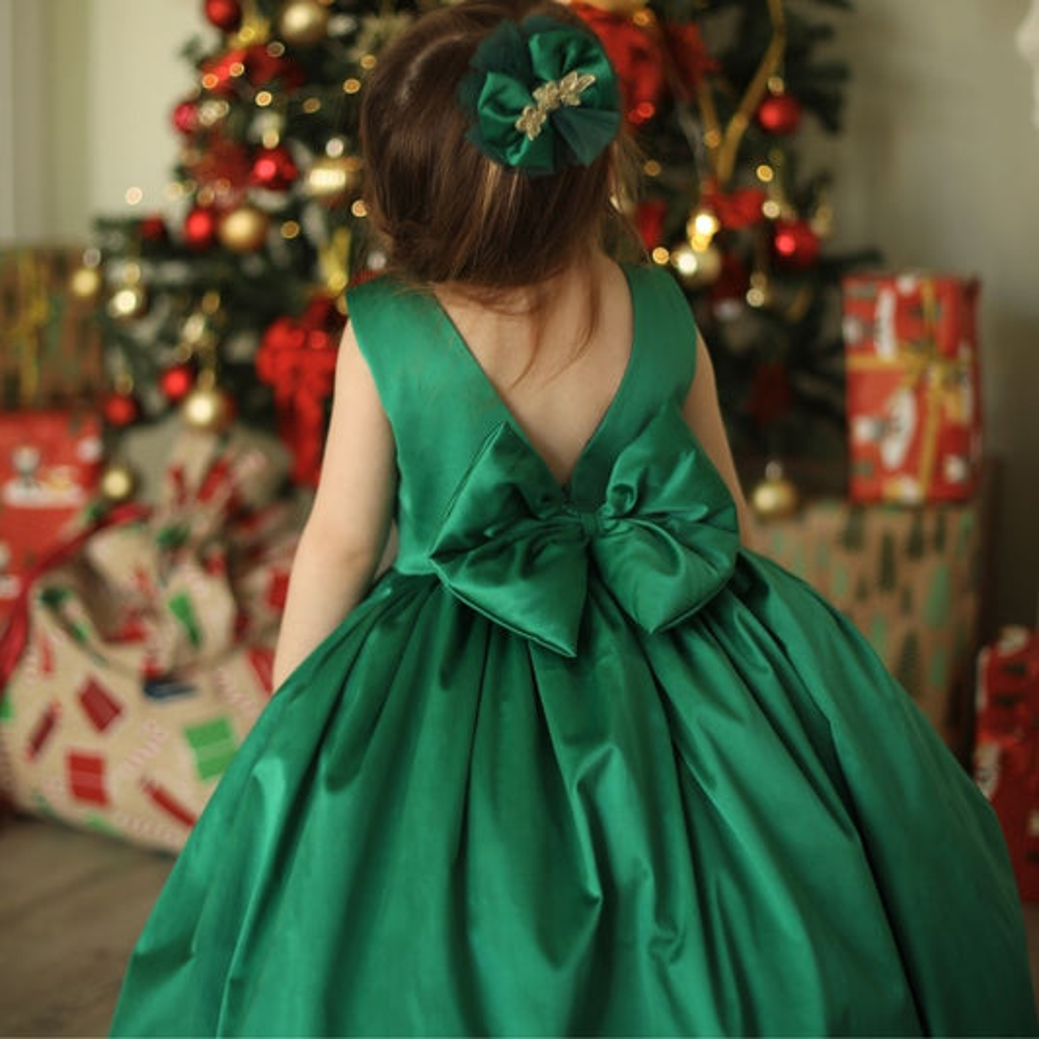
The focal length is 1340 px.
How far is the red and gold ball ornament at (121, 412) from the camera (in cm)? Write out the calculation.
Opposite edges: (102, 410), (139, 410)
Physical size ≈ 6.4 cm
Size in the image = 139 - 102 = 37 px
Distance from the camera = focal length × physical size / size in the image = 1340 × 6.4 / 37 = 231.8 cm
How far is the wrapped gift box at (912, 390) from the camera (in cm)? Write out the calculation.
Opposite edges: (907, 273), (915, 506)
Physical size ≈ 34.4 cm
Size in the image = √((915 - 907)² + (506 - 273)²) = 233 px
Distance from the camera = focal length × physical size / size in the image = 1340 × 34.4 / 233 = 197.8 cm
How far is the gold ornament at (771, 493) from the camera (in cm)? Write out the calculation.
Opposite edges: (774, 460), (774, 518)
Physical size ≈ 8.8 cm
Size in the image = 518 - 460 = 58 px
Distance from the camera = focal length × physical size / size in the image = 1340 × 8.8 / 58 = 203.3 cm
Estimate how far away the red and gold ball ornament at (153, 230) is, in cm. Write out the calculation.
Opposite edges: (138, 229), (168, 229)
Physical size ≈ 5.1 cm
Size in the image = 168 - 138 = 30 px
Distance from the camera = focal length × physical size / size in the image = 1340 × 5.1 / 30 = 227.8 cm
